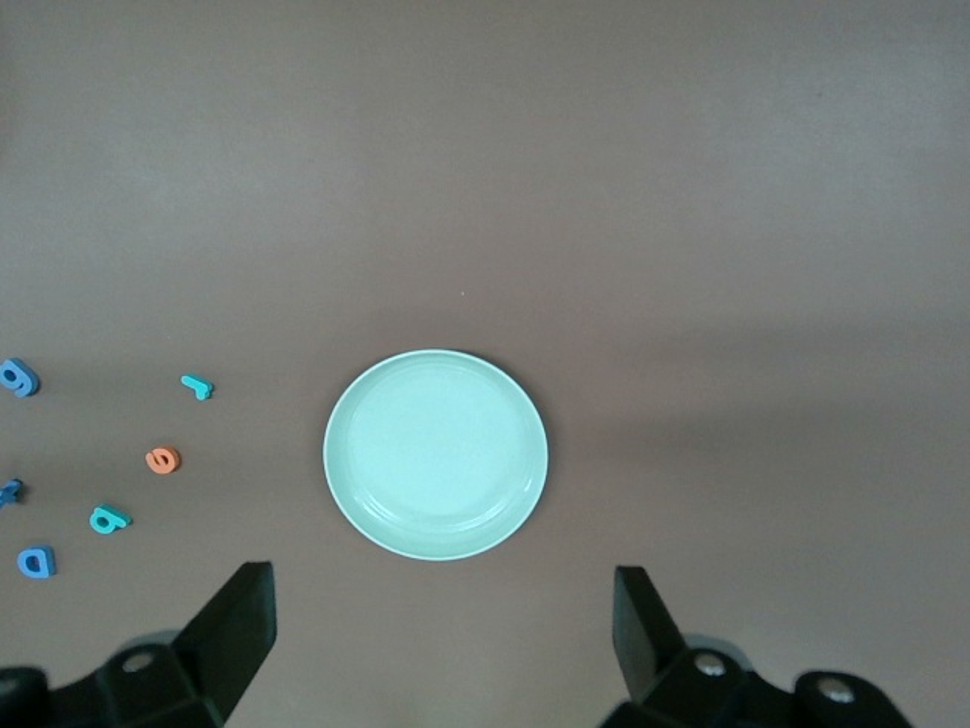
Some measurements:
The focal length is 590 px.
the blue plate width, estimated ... 19.8 cm.
